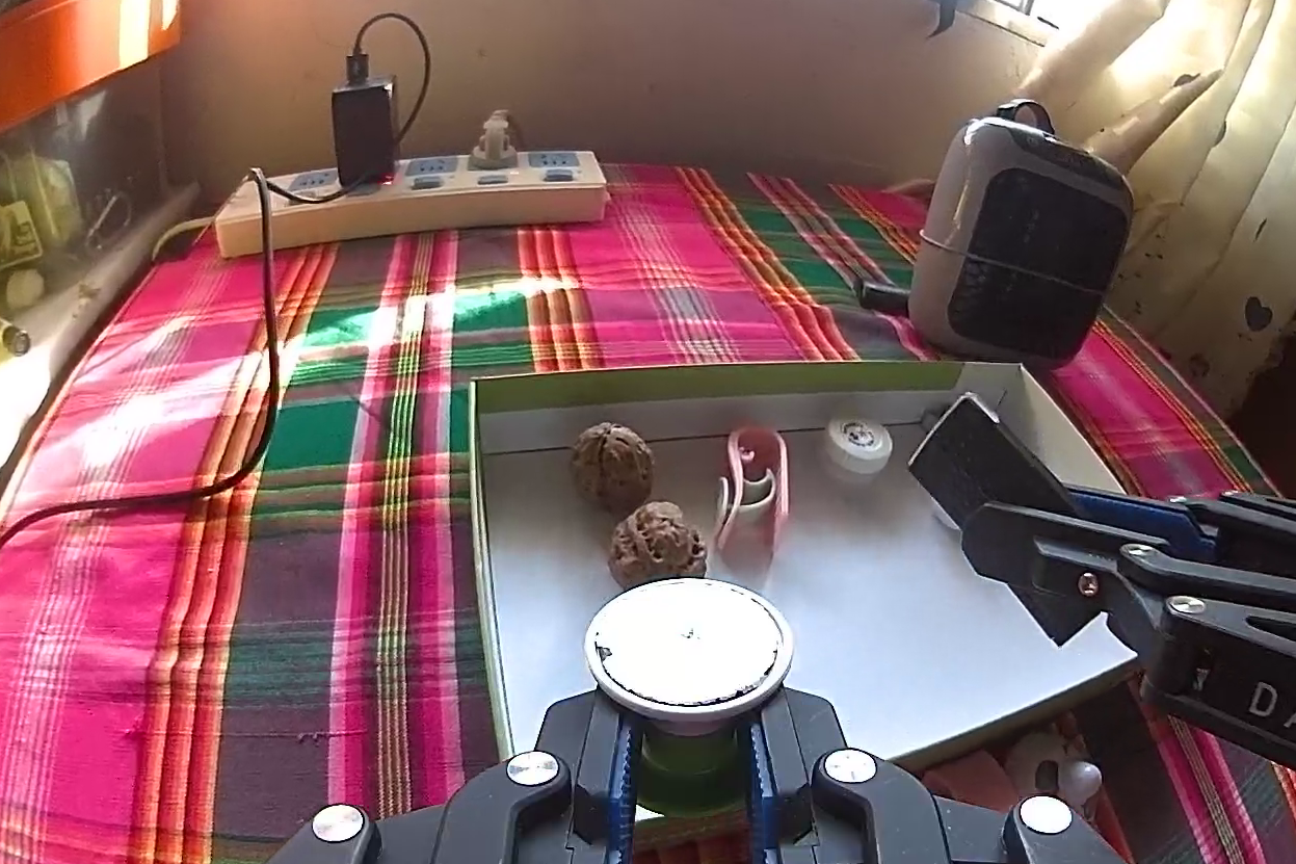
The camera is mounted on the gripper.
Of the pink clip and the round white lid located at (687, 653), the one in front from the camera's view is the round white lid.
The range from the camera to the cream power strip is 36cm.
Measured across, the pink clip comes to 2cm.
